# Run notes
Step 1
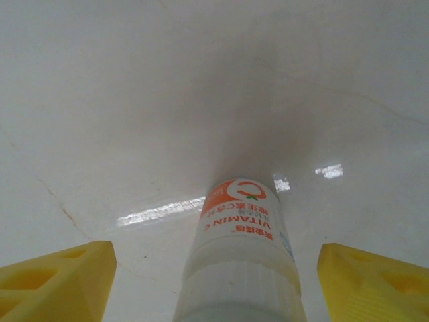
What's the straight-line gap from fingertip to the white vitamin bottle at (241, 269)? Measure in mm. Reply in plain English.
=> Distance from the fingertips to the white vitamin bottle at (241, 269): 16 mm.
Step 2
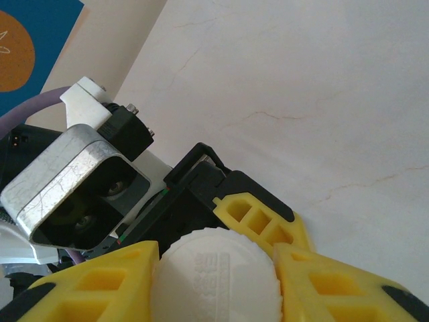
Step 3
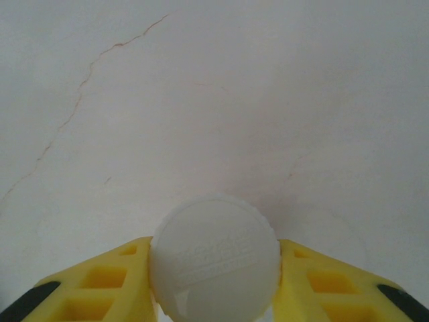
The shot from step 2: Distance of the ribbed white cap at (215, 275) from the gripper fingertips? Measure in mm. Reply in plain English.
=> Distance from the claw tips to the ribbed white cap at (215, 275) is estimated at 13 mm.
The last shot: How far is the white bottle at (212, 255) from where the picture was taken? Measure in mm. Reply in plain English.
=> The white bottle at (212, 255) appears at a camera distance of 81 mm.
